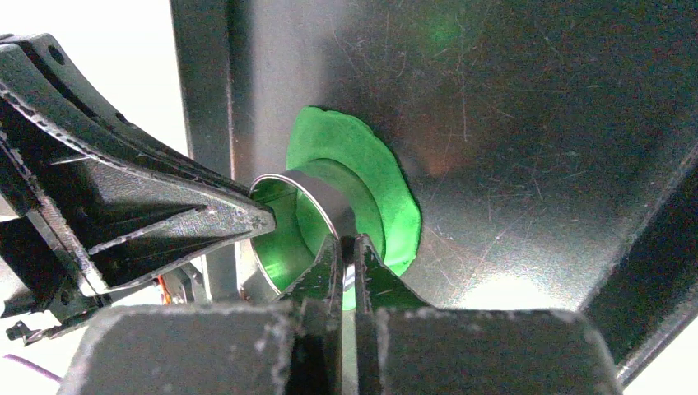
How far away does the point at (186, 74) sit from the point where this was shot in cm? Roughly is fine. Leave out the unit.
20

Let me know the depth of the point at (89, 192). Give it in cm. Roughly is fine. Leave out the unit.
14

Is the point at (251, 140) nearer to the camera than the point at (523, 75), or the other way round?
point at (523, 75)

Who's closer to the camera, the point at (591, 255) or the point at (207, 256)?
point at (591, 255)

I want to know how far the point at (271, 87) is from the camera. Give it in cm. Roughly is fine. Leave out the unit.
17

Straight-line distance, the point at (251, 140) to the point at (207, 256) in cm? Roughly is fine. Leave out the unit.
14

